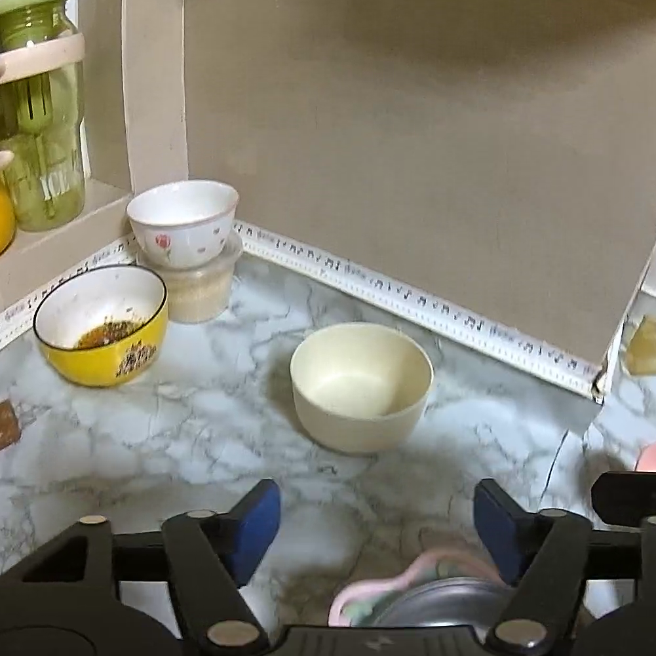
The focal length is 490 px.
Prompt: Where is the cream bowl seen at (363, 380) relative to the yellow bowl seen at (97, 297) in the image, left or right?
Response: right

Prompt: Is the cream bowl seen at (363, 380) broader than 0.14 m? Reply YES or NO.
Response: NO.

